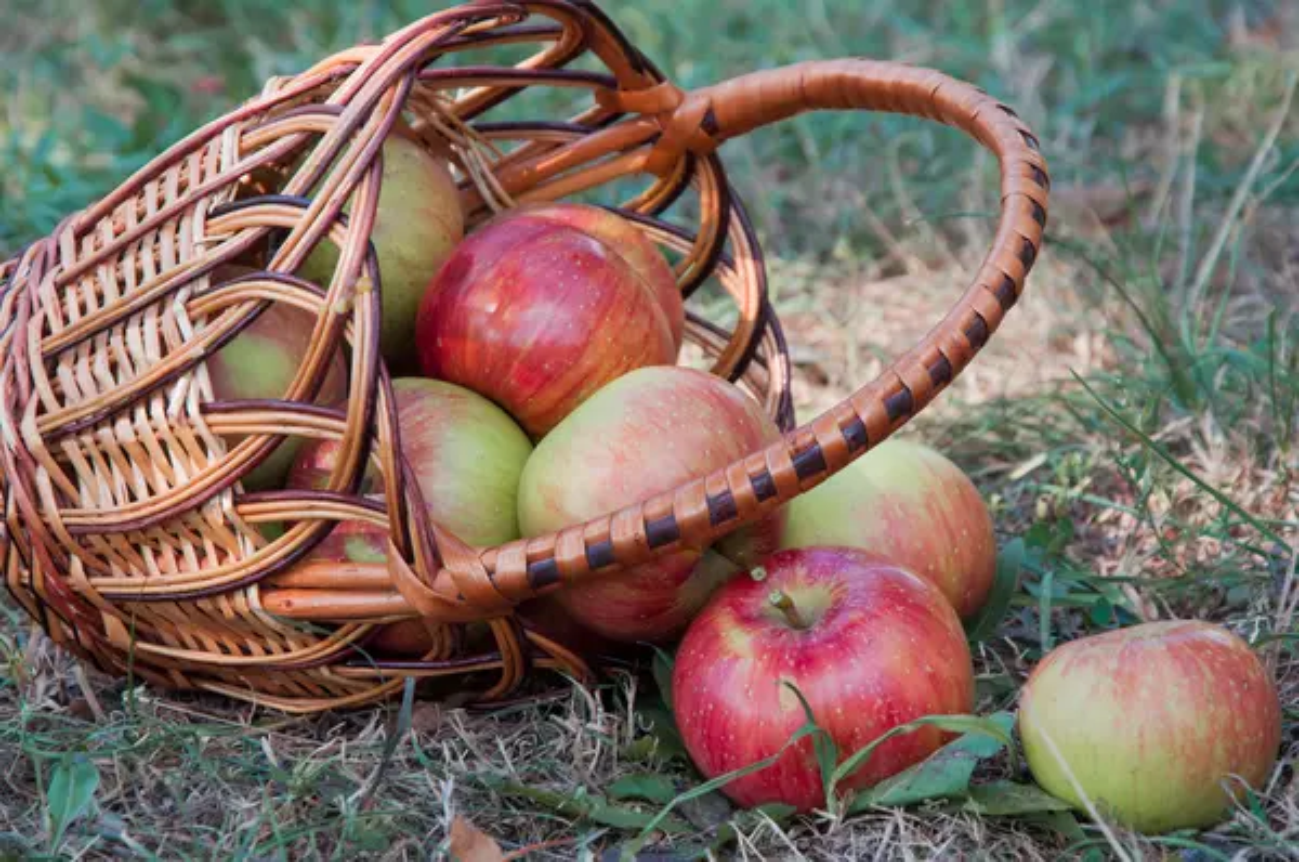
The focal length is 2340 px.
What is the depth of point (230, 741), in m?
0.688
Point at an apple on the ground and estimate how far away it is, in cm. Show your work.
Location: (830, 661)
Endpoints: (676, 717), (960, 627)
Size in the image = sqrt((960 - 676)**2 + (717 - 627)**2) = 298 px
Physical size ~ 8.0 cm
Depth = focal length * physical size / size in the image = 2340 * 8.0 / 298 = 62.8 cm
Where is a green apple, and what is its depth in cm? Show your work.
Location: (1152, 724)
Endpoints: (1020, 726), (1280, 722)
Size in the image = sqrt((1280 - 1020)**2 + (726 - 722)**2) = 260 px
Physical size ~ 6.8 cm
Depth = focal length * physical size / size in the image = 2340 * 6.8 / 260 = 61.2 cm
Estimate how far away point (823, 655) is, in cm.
62.3
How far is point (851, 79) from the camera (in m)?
0.751
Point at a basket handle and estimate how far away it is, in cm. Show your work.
Location: (854, 412)
Endpoints: (503, 607), (977, 94)
Size in the image = sqrt((977 - 503)**2 + (607 - 94)**2) = 698 px
Physical size ~ 18.7 cm
Depth = focal length * physical size / size in the image = 2340 * 18.7 / 698 = 62.7 cm
